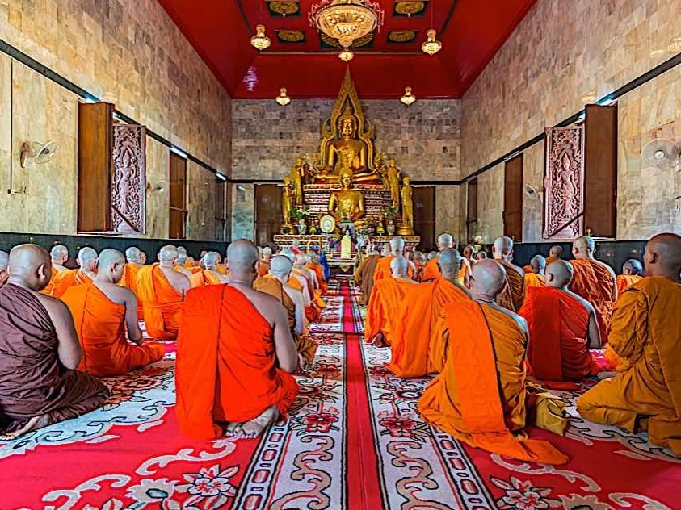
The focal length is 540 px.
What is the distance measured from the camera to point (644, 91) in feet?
25.5

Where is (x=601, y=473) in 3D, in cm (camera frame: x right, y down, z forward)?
(135, 113, 285)

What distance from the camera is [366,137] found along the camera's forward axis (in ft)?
63.9

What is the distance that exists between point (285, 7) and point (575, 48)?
8.44 metres

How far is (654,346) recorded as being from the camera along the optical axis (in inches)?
131

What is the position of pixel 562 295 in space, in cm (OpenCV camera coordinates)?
(190, 35, 469)

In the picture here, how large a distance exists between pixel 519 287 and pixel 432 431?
9.71 feet

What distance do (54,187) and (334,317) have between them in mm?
4667

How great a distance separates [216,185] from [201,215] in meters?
2.25

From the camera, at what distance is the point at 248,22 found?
1554 centimetres

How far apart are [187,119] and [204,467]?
12760mm

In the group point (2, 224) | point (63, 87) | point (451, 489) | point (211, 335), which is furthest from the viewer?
point (63, 87)

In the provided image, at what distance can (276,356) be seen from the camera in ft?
11.7

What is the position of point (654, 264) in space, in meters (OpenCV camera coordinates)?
(1.96, 0.06, 3.43)

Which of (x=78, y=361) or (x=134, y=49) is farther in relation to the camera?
(x=134, y=49)

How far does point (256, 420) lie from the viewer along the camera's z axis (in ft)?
11.1

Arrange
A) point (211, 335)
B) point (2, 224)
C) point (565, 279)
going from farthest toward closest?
point (2, 224), point (565, 279), point (211, 335)

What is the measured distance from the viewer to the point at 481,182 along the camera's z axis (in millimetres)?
16502

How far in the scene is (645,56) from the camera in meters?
7.76

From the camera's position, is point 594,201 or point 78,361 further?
point 594,201

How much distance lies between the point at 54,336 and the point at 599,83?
29.5 feet

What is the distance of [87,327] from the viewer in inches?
177

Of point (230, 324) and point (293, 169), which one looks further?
point (293, 169)
